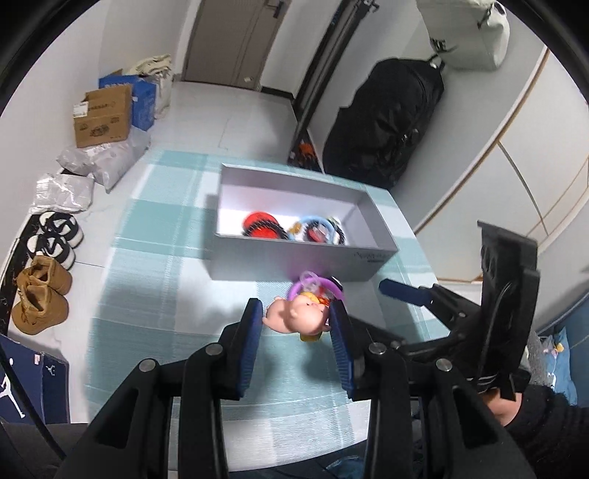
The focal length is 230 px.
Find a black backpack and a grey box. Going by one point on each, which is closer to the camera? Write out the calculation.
Black backpack: pixel (373, 138), depth ≈ 47.7 cm
Grey box: pixel (246, 190), depth ≈ 23.8 cm
Depths: 23.8 < 47.7
Answer: grey box
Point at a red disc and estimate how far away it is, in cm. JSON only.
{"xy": [258, 215], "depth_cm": 25.7}
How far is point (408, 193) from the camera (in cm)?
54.1
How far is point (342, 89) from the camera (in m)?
0.942
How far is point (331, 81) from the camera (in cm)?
105.5
